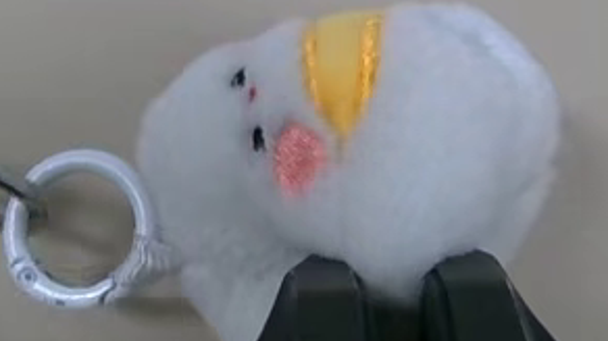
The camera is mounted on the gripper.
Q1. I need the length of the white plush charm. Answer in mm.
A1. 51 mm end to end.

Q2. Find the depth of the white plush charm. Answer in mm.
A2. About 89 mm from the camera.

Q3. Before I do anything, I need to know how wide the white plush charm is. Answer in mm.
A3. It measures about 35 mm.

